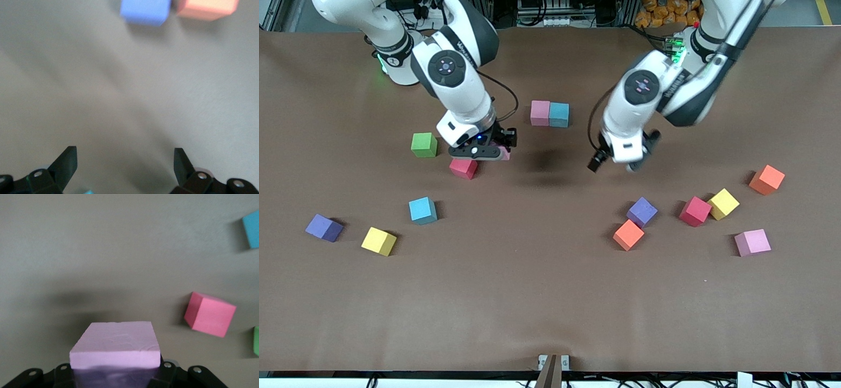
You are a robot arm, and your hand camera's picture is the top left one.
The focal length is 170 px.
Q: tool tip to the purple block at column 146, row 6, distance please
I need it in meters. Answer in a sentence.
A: Measured from the fingertips, the purple block at column 146, row 6 is 0.178 meters away.
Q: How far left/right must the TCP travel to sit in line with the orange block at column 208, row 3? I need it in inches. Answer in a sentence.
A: The off-center distance of the orange block at column 208, row 3 from the gripper centerline is 3.9 inches right.
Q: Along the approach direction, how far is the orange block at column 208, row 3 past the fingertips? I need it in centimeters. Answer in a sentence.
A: The gripper's remaining advance to be level with the orange block at column 208, row 3 is 5.4 centimeters.
